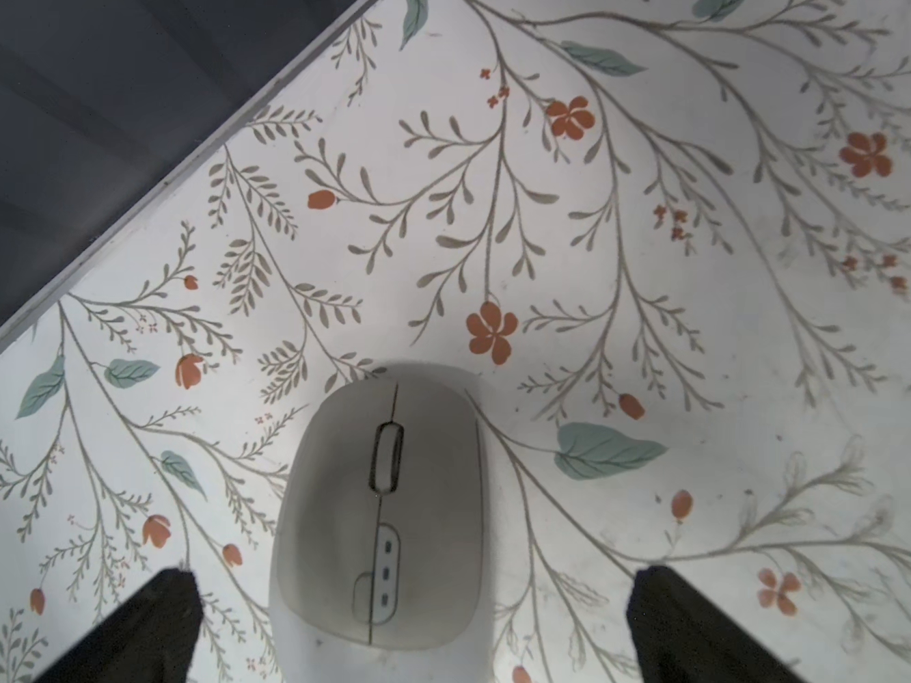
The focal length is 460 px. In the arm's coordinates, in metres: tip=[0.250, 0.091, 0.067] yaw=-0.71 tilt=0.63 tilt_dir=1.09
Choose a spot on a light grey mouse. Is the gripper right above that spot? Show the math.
Light grey mouse: pixel (378, 530)
Spot straight below the gripper: (428, 542)
Offset right in the image ≈ -0.013 m
Offset up in the image ≈ 0.003 m
Image right, in the arm's axes = (cos(yaw), sin(yaw)) = (cos(-0.71), sin(-0.71)) = (0.758, -0.652)
Image up, in the arm's axes = (-sin(yaw), cos(yaw)) = (0.652, 0.758)
Move = offset right * image right + offset up * image up = -0.013 * (0.758, -0.652) + 0.003 * (0.652, 0.758) = (-0.008, 0.011) m
Target = tip + move = (0.250, 0.091) + (-0.008, 0.011) = (0.242, 0.102) m
Distance to move = sqrt((-0.008)^2 + 0.011^2) = 0.014 m
Lined up (within 0.02 m)? 0.014 < 0.02, so yes
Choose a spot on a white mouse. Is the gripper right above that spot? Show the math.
White mouse: pixel (378, 605)
Spot straight below the gripper: (428, 542)
Offset right in the image ≈ -0.012 m
Offset up in the image ≈ -0.015 m
Image right, in the arm's axes = (cos(yaw), sin(yaw)) = (cos(-0.71), sin(-0.71)) = (0.758, -0.652)
Image up, in the arm's axes = (-sin(yaw), cos(yaw)) = (0.652, 0.758)
Move = offset right * image right + offset up * image up = -0.012 * (0.758, -0.652) + (-0.015) * (0.652, 0.758) = (-0.019, -0.004) m
Target = tip + move = (0.250, 0.091) + (-0.019, -0.004) = (0.231, 0.087) m
Distance to move = sqrt((-0.019)^2 + (-0.004)^2) = 0.019 m
Lined up (within 0.02 m)? 0.019 < 0.02, so yes
